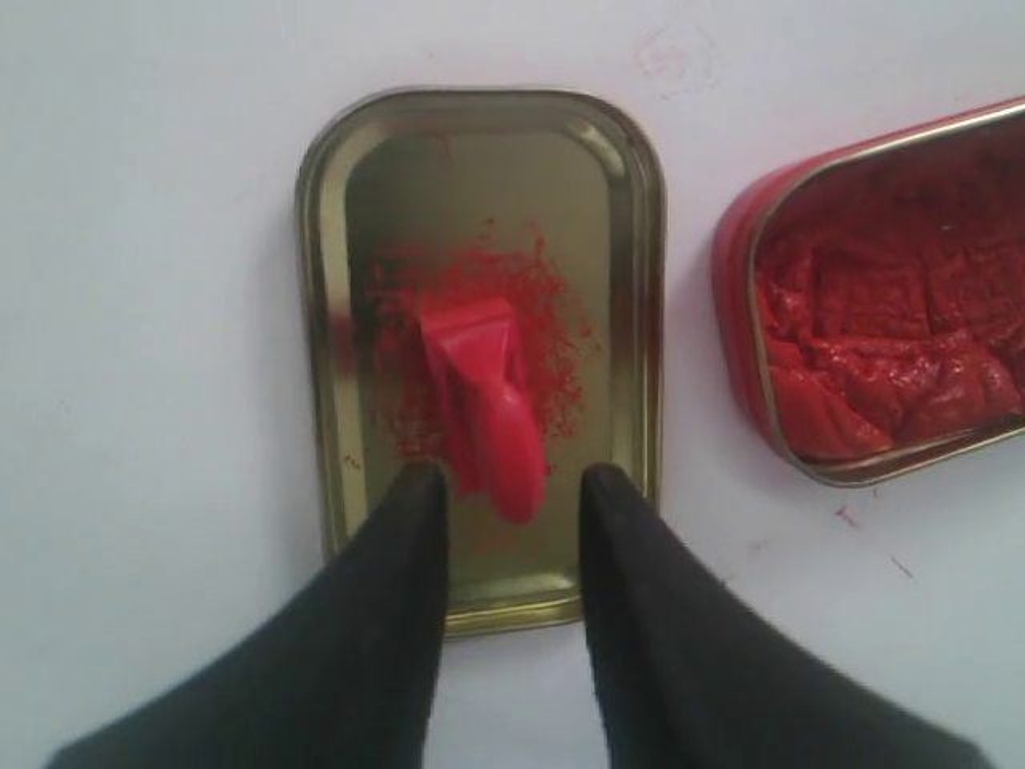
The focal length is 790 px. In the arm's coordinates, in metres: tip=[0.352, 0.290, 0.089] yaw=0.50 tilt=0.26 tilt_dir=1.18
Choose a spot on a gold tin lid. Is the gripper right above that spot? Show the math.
Gold tin lid: at (635, 241)
Going straight down, the gripper lands at: (441, 414)
Error right in the image ≈ 0.051 m
Error up in the image ≈ 0.042 m
Image right, in the arm's axes = (cos(yaw), sin(yaw)) = (cos(0.50), sin(0.50)) = (0.878, 0.479)
Image up, in the arm's axes = (-sin(yaw), cos(yaw)) = (-0.479, 0.878)
Move = error right × image right + error up × image up = 0.051 × (0.878, 0.479) + 0.042 × (-0.479, 0.878) = (0.025, 0.061) m
New position = tip + move = (0.352, 0.290) + (0.025, 0.061) = (0.377, 0.351) m
Distance to move = √(0.025² + 0.061²) = 0.066 m
Lined up (within 0.02 m)? 0.066 ≥ 0.02, so no
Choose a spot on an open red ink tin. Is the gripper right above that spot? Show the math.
Open red ink tin: at (897, 306)
Going straight down, the gripper lands at: (441, 414)
Error right in the image ≈ 0.125 m
Error up in the image ≈ 0.024 m
Image right, in the arm's axes = (cos(yaw), sin(yaw)) = (cos(0.50), sin(0.50)) = (0.878, 0.479)
Image up, in the arm's axes = (-sin(yaw), cos(yaw)) = (-0.479, 0.878)
Move = error right × image right + error up × image up = 0.125 × (0.878, 0.479) + 0.024 × (-0.479, 0.878) = (0.098, 0.081) m
New position = tip + move = (0.352, 0.290) + (0.098, 0.081) = (0.450, 0.371) m
Distance to move = √(0.098² + 0.081²) = 0.127 m
Lined up (within 0.02 m)? 0.127 ≥ 0.02, so no
